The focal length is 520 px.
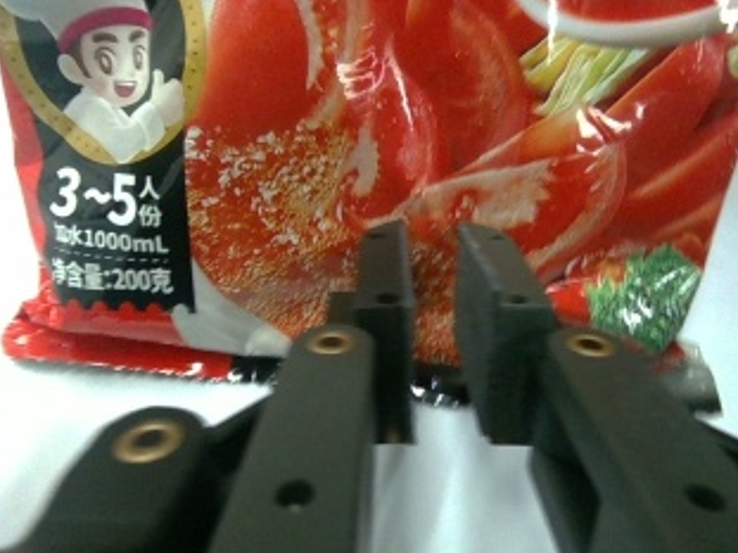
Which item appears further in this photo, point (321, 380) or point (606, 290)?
point (606, 290)

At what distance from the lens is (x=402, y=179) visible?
0.113m

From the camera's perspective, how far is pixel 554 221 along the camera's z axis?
0.108 m

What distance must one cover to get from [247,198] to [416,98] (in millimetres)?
43

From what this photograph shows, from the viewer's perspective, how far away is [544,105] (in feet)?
0.355

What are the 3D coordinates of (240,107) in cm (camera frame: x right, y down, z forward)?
(-2.7, -3.5, 10.9)

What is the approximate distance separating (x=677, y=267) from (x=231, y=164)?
0.334ft

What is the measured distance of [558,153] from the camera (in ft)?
0.359

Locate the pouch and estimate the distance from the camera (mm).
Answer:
[369, 112], 112 mm

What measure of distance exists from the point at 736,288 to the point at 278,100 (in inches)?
5.10

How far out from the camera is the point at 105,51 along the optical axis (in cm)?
10.9

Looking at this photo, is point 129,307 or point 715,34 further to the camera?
point 129,307

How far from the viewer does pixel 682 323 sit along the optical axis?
10.2cm

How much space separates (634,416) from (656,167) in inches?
2.77

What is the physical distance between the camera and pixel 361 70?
0.363 ft

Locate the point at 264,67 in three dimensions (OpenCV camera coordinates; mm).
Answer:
(-20, -40, 99)

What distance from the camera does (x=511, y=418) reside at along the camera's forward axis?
0.084 metres
